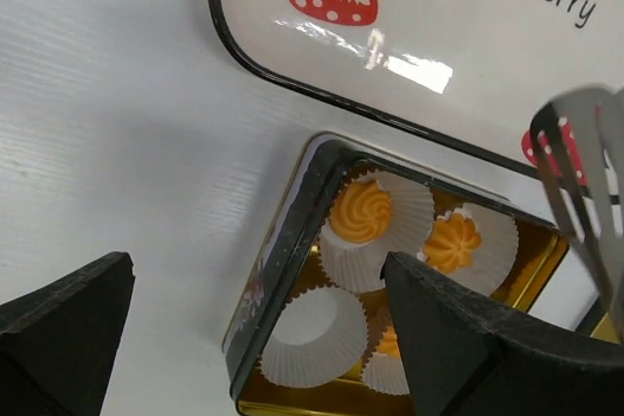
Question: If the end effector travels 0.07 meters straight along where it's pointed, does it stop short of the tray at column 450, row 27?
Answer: Yep.

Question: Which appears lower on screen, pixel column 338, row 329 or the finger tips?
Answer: Pixel column 338, row 329 is lower in the picture.

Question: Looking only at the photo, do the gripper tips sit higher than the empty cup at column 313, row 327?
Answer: Yep.

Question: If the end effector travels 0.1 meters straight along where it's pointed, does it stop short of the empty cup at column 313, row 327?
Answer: Nope.

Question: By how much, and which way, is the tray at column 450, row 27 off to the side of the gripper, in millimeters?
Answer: 107 millimeters to the right, more or less.

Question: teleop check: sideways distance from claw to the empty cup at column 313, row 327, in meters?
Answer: That's 0.032 meters to the right.

